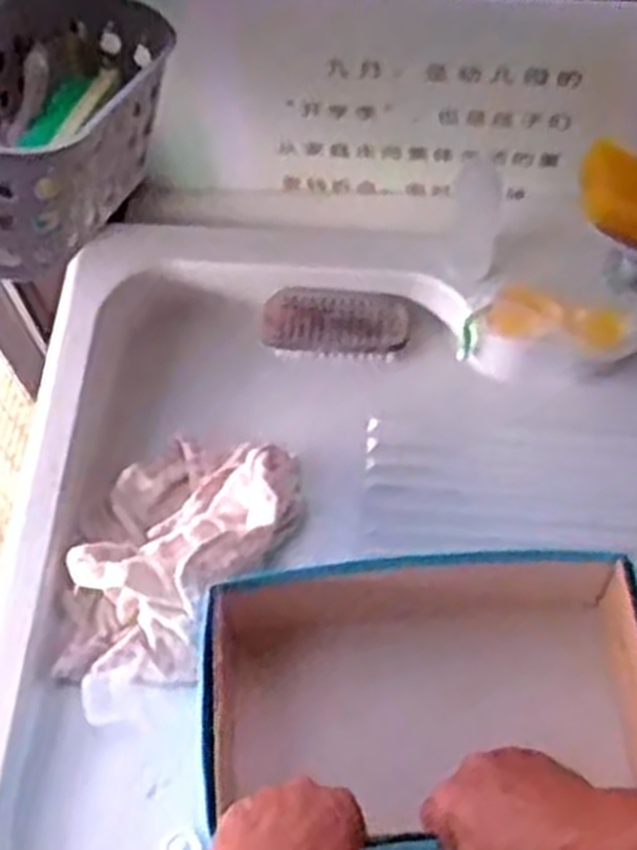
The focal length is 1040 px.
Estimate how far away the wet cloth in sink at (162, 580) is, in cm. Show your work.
Edge pixels: (276, 445), (91, 723)
Actual span parallel to the image plane ≈ 24.5 cm
Apparent span = √((276 - 91)² + (723 - 445)²) = 334 px
Distance = focal length × actual span / apparent span = 1040 × 24.5 / 334 = 76.3 cm
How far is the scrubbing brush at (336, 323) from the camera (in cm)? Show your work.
Edge pixels: (260, 319), (410, 329)
Actual span parallel to the image plane ≈ 12.8 cm
Apparent span = √((410 - 260)² + (329 - 319)²) = 150 px
Distance = focal length × actual span / apparent span = 1040 × 12.8 / 150 = 88.7 cm
